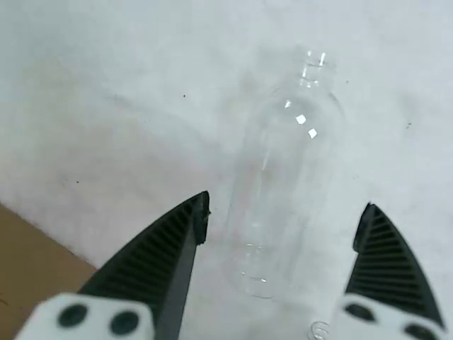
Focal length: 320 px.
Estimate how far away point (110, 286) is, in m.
0.09
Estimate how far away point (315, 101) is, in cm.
15.7
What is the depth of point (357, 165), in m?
0.16
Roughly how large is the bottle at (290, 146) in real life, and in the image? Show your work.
True size ~ 14.4 cm
Opposite edges: (251, 295), (315, 52)
Size in pixels = sqrt((315 - 251)**2 + (295 - 52)**2) = 251 px
